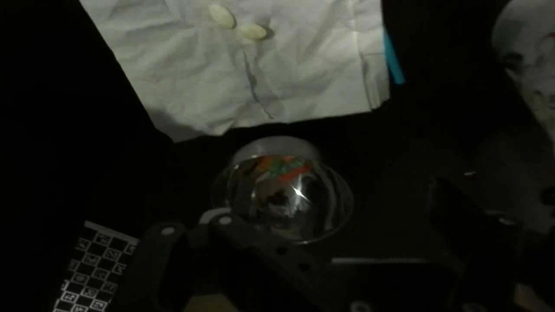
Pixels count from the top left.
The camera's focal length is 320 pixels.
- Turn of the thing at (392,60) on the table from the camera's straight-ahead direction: 34°
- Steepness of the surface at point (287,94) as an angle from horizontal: 2°
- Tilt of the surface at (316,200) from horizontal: 52°
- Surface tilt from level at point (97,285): 38°
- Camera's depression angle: 48°
